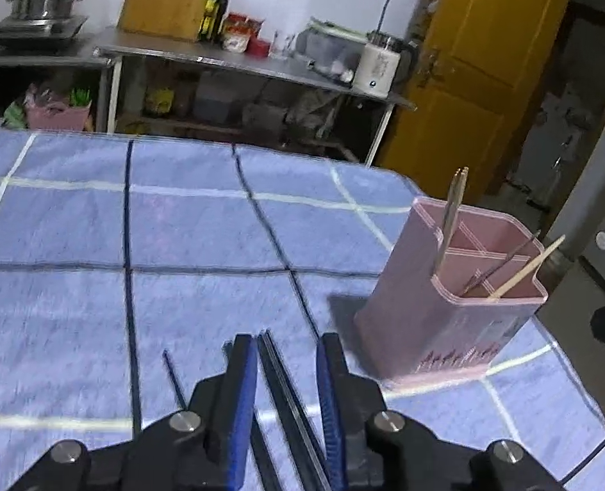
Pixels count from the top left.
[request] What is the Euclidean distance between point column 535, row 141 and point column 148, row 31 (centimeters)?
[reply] roughly 344.9 centimeters
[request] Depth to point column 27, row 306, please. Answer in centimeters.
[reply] roughly 26.8 centimeters
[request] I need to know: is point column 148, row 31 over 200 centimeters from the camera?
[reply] nope
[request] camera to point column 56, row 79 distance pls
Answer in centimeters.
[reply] roughly 99.9 centimeters
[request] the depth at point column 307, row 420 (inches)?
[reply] roughly 11.1 inches
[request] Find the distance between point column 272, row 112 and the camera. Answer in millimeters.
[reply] roughly 1612 millimeters
